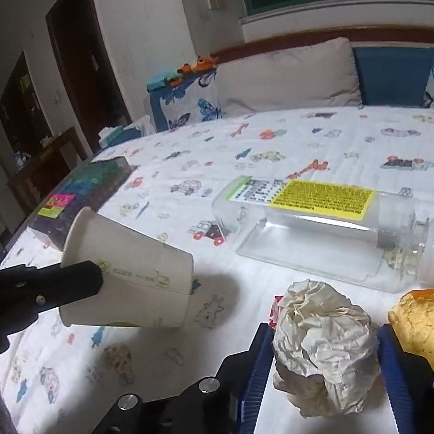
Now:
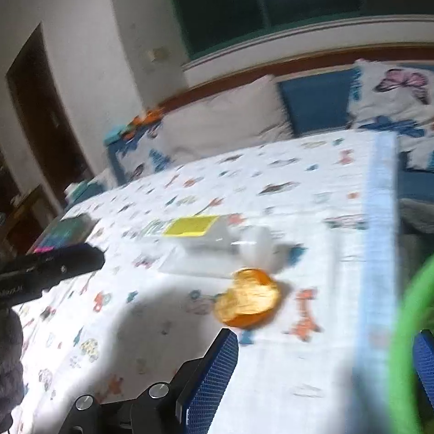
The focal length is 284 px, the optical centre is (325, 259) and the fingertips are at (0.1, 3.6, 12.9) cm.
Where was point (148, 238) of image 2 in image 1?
[232, 203]
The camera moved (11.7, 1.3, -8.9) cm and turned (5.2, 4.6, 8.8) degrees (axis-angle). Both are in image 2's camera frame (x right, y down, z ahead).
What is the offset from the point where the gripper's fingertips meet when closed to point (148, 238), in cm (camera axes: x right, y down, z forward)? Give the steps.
Same point in image 1: (232, 203)
Lens distortion: too large to triangulate
Depth ~ 26.8 cm
Right of the camera ~ -19.4 cm
Down from the camera ~ -2.3 cm
From the fingertips = (right, down, depth) - fingertips = (-19.4, -2.3, 26.8) - (0.1, 3.6, 12.9) = (-19.5, -5.9, 13.9) cm
If I closed now, would that point be between the fingertips? no
